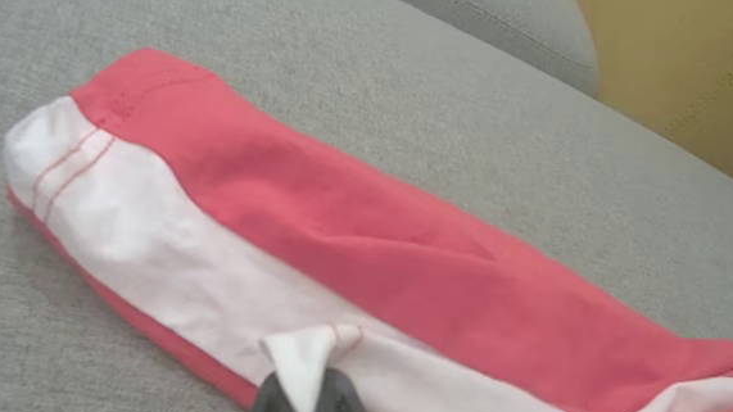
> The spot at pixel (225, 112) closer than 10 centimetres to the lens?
No
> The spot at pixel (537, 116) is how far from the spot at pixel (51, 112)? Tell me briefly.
Best guess: 28.3 centimetres.
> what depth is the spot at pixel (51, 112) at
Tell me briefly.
Roughly 16.0 centimetres from the viewpoint.
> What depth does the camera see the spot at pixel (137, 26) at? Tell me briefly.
I'd estimate 23.7 centimetres.
